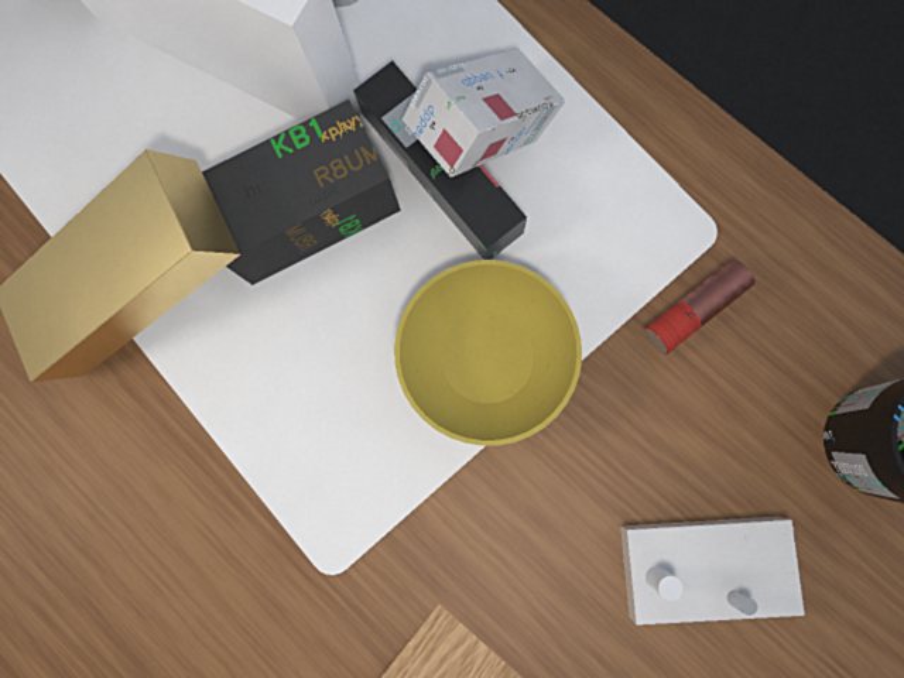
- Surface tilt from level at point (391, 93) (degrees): 0 degrees
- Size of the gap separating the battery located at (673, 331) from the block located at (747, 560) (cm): 10.2 cm
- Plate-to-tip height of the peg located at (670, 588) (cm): 3.2 cm
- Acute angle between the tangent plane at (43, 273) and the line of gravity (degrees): 65 degrees
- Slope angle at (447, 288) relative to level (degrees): 61 degrees
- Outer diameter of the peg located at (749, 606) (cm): 0.9 cm
